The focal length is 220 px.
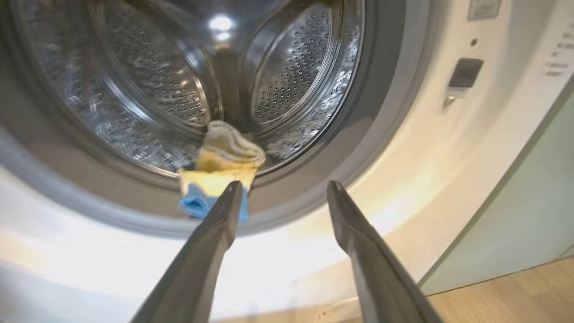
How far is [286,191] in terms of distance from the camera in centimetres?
23.4

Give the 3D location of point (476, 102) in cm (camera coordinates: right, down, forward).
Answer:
(16.2, -4.6, 18.0)

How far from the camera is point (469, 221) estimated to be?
0.263 meters

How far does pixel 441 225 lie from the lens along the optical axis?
0.255m

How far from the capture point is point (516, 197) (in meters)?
0.250

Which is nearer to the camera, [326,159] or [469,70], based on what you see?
[469,70]

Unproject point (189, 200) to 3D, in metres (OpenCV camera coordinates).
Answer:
(-0.090, 0.041, 0.205)

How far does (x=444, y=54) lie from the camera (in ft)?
0.511

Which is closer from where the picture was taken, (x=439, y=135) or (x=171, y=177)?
(x=439, y=135)

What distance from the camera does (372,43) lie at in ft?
0.587

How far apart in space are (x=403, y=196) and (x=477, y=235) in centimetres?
16.3

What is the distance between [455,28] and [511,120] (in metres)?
0.100

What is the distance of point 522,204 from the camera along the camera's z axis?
0.865ft

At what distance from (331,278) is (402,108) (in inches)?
9.00

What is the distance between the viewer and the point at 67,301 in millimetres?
234

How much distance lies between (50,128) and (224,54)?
0.326 m
